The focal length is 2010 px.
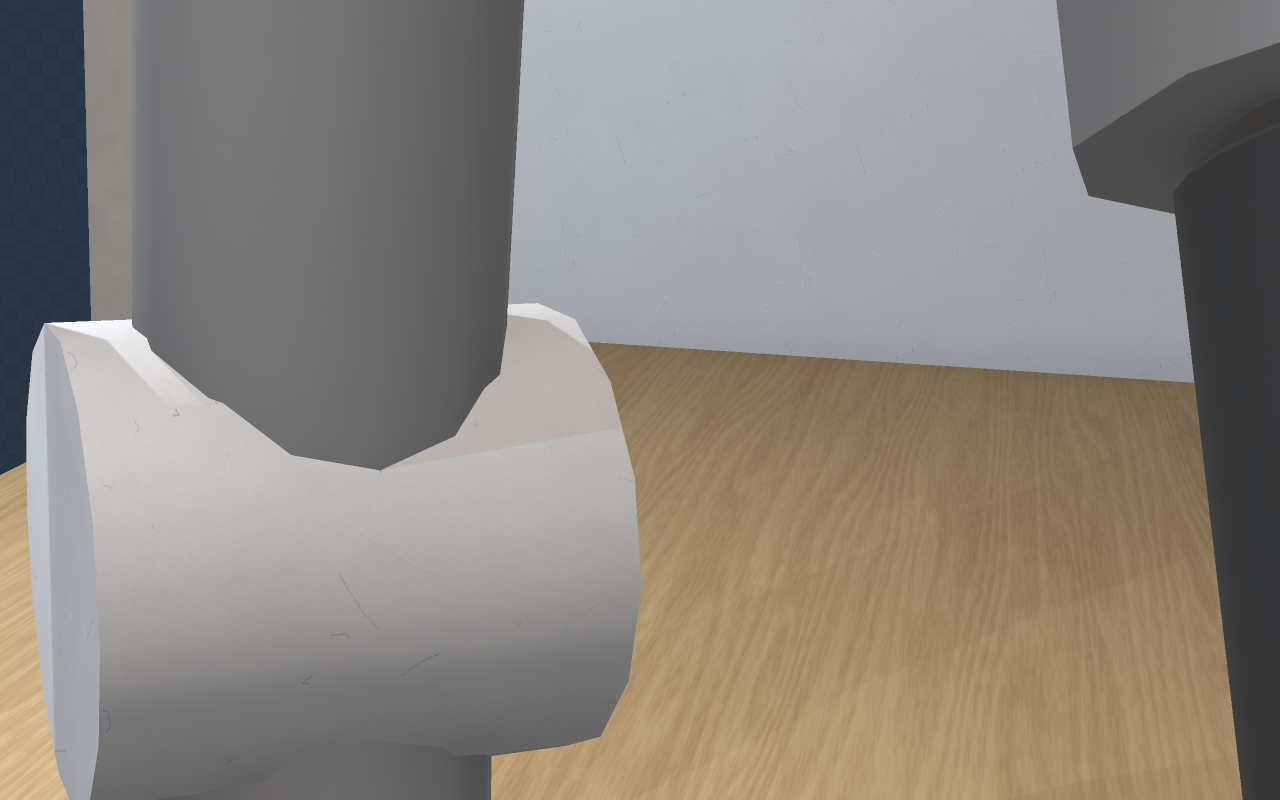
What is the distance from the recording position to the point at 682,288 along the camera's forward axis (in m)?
1.623

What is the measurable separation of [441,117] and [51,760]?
448 millimetres

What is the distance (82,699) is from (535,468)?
0.356 ft

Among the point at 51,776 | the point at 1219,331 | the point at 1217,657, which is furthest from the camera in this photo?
the point at 1217,657

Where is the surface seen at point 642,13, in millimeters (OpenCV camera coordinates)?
(2, -304, 1583)

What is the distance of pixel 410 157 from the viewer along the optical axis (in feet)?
1.352

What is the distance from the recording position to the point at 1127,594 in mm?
1024

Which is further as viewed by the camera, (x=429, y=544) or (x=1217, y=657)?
(x=1217, y=657)

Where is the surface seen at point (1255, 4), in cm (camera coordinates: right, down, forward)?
(3.7, -2.4, 12.1)

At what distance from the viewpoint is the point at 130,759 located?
0.420 m

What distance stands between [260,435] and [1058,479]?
0.896 metres

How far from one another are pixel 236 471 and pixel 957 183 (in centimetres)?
120.9

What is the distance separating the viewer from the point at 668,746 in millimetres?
806

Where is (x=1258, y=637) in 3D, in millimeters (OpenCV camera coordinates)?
(41, 16, 135)

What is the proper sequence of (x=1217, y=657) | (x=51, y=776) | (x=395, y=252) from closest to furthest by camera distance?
(x=395, y=252) → (x=51, y=776) → (x=1217, y=657)

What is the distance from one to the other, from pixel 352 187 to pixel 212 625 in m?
0.094

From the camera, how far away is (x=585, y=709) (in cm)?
46.4

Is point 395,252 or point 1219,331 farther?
point 395,252

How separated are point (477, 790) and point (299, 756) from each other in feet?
0.169

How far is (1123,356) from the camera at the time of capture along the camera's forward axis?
157.0 cm

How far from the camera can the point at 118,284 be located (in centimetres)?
285.6

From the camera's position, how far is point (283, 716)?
0.427 meters

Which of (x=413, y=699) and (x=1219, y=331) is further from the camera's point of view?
(x=413, y=699)
